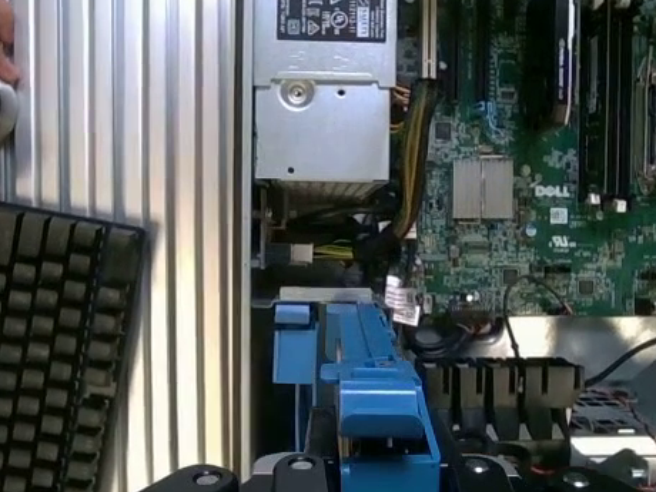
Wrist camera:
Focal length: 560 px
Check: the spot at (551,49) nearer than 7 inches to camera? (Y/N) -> N
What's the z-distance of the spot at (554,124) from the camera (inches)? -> 13.9 inches
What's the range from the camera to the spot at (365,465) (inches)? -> 4.4 inches
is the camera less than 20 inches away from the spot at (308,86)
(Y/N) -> Y
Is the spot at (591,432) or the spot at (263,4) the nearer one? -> The spot at (263,4)
